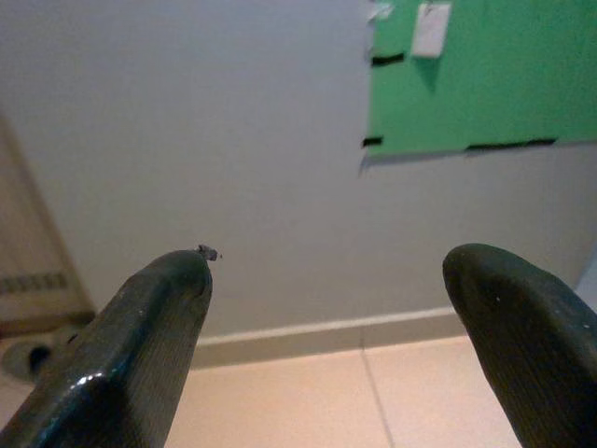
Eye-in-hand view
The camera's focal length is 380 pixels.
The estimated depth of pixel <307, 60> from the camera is 64.7 cm.
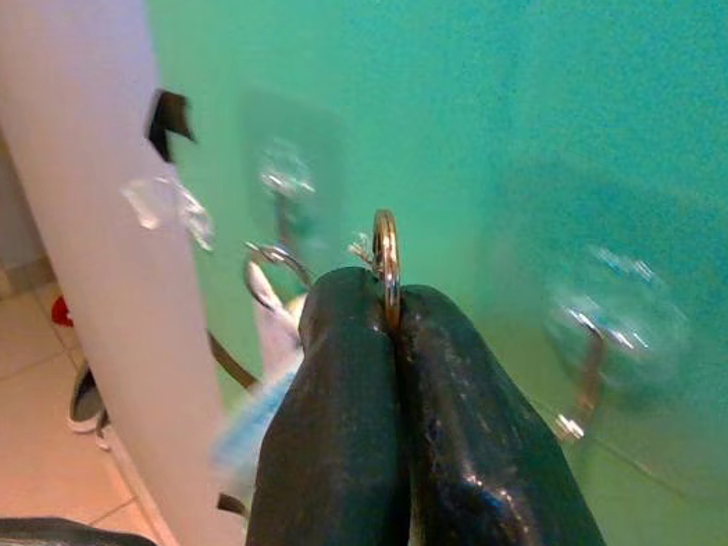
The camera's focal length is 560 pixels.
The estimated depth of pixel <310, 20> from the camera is 14.0 cm.
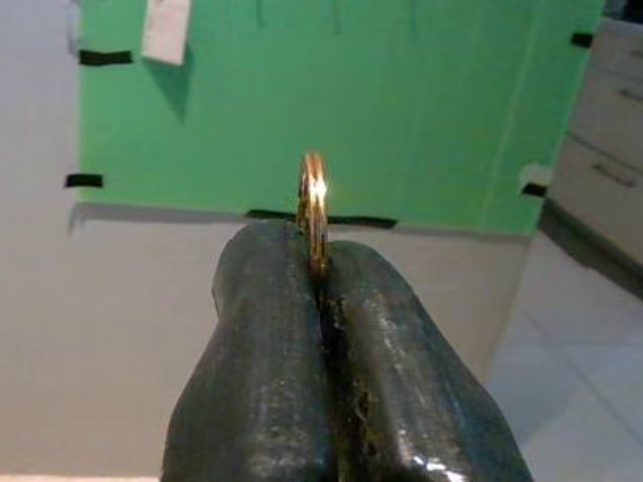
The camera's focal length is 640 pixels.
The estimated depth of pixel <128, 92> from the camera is 69.8 cm.
